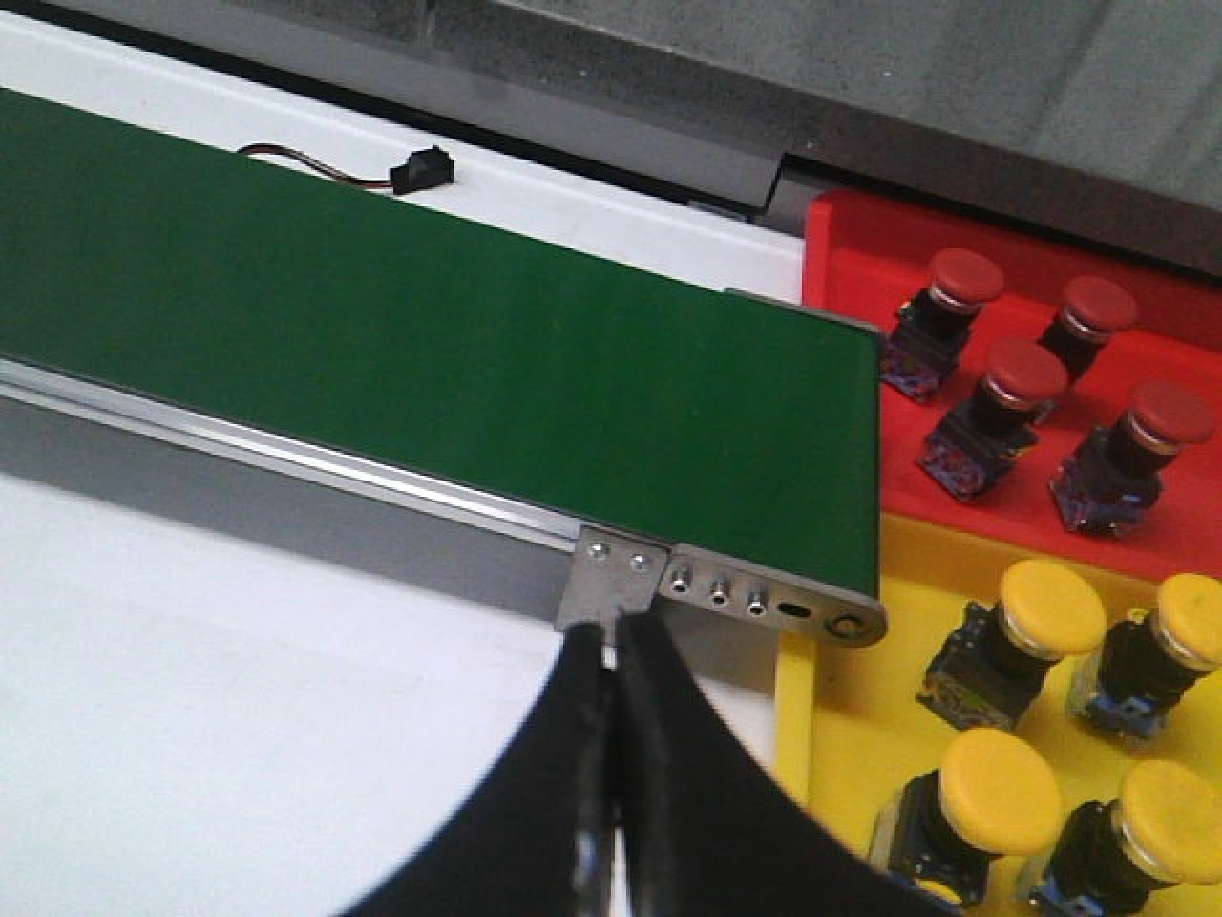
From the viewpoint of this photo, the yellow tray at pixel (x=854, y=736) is 372 millimetres away.
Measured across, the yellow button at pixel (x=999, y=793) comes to 36 millimetres.
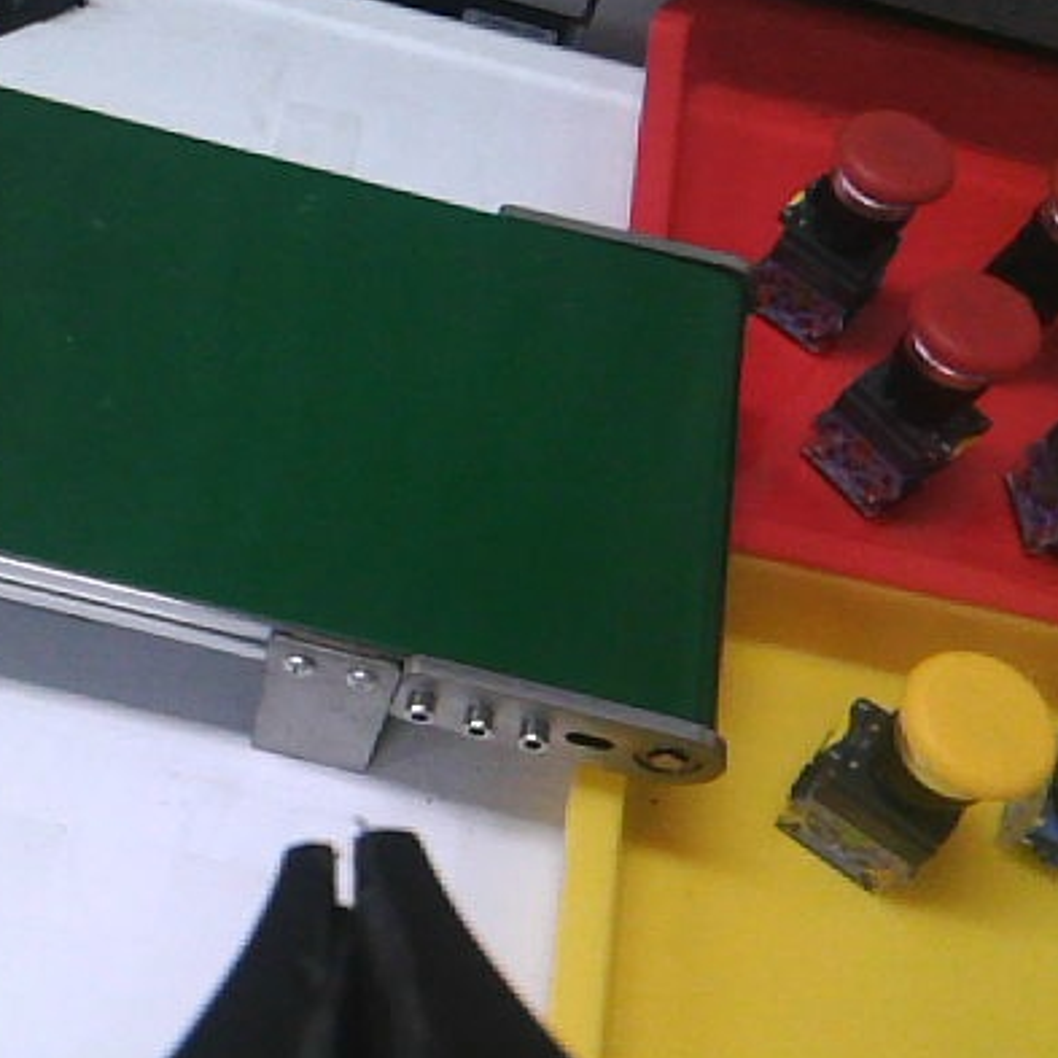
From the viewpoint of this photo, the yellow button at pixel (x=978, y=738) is 317 millimetres away.
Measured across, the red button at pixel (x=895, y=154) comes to 35 millimetres.
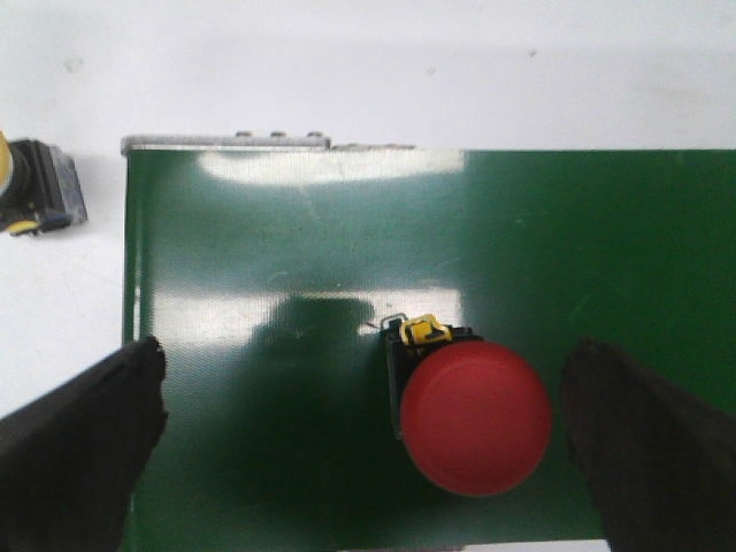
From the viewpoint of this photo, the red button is 136 millimetres away.
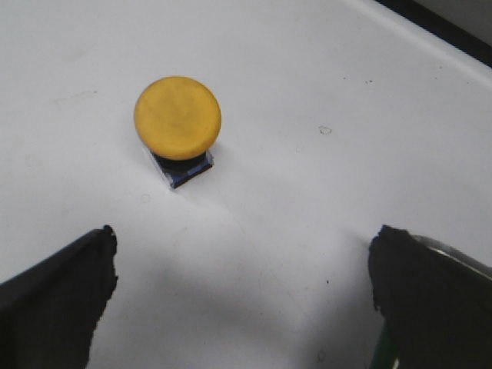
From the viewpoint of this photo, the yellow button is 165 millimetres away.
